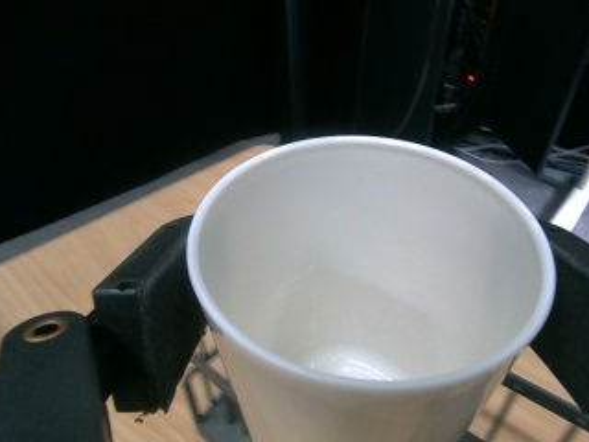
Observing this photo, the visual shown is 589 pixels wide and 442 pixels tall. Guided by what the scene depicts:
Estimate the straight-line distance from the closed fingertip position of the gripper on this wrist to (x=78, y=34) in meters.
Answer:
1.123

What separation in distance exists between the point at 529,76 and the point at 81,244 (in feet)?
5.345

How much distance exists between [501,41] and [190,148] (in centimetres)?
138.2

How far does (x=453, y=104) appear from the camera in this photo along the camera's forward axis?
163.8 centimetres

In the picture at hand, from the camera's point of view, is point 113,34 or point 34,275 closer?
point 34,275

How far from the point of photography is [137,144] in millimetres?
1196

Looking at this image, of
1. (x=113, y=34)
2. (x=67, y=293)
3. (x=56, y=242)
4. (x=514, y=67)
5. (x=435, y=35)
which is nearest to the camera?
(x=67, y=293)

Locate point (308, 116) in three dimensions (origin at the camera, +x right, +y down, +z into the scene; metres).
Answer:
(0.057, -0.405, 1.558)

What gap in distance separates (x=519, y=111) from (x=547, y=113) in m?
0.196

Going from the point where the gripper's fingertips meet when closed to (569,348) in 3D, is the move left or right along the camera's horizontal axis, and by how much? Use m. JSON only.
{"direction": "right", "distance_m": 0.037}

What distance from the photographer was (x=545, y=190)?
151.7 centimetres

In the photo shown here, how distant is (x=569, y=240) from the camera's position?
0.254 ft

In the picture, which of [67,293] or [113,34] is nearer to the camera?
[67,293]

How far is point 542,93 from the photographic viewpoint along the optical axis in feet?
4.560

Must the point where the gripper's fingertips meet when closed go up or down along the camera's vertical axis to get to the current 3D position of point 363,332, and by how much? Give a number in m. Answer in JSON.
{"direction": "down", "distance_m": 0.032}

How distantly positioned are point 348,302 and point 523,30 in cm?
180.6

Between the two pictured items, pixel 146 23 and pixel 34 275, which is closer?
pixel 34 275

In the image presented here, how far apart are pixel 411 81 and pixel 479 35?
2.073ft

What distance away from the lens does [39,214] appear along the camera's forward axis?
110.0 cm

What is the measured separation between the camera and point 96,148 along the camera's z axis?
3.692ft

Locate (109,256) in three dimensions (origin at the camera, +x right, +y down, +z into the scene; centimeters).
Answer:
(-19.2, 3.7, 42.7)

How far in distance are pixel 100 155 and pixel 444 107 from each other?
50.14 inches

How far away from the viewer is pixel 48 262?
42.6 centimetres

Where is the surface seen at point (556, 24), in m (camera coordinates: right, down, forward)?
(0.891, -0.666, 1.299)

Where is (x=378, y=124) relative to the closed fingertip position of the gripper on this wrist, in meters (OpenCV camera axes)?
(0.294, -0.360, 1.338)

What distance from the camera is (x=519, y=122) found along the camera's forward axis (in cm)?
154.5

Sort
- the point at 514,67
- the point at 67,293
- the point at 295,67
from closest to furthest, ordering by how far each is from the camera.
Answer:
1. the point at 67,293
2. the point at 295,67
3. the point at 514,67
